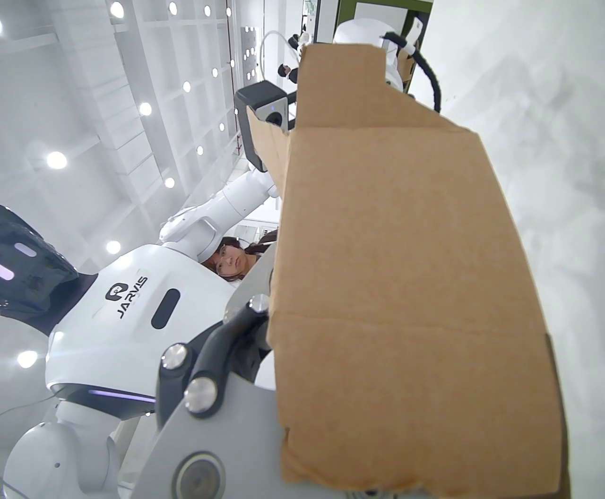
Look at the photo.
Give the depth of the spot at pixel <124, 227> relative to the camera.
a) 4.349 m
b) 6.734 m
a

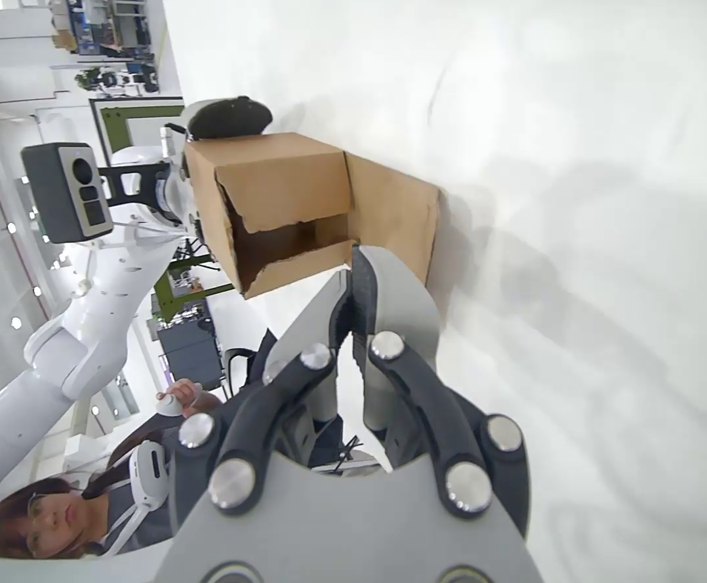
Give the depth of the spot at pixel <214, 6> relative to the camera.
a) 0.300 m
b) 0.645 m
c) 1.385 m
a

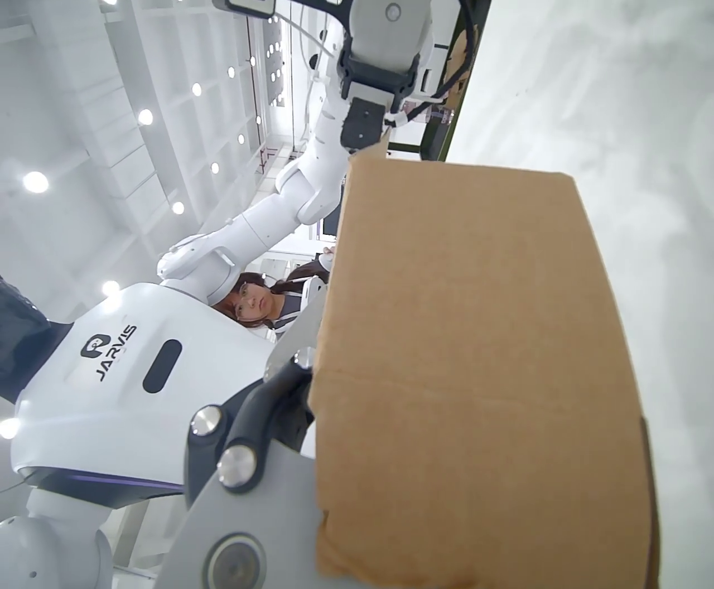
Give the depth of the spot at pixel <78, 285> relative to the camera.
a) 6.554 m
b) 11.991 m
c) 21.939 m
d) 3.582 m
d

